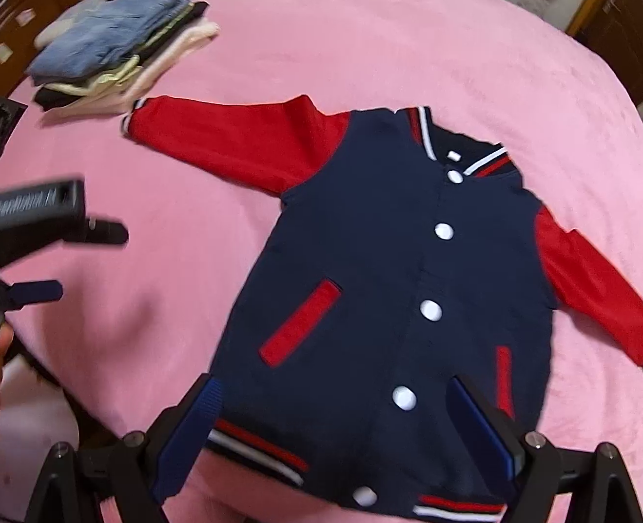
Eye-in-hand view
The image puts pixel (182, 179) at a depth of 30 centimeters.
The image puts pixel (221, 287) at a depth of 25 centimeters.
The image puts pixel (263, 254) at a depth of 26 centimeters.
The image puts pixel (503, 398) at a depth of 20 centimeters.
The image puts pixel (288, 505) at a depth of 19 centimeters.
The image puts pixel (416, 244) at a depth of 27 centimeters.
